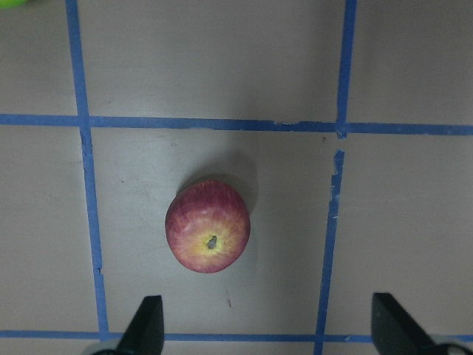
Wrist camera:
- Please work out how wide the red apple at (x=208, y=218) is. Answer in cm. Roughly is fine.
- 7 cm
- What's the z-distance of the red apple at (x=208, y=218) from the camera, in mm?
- 278 mm
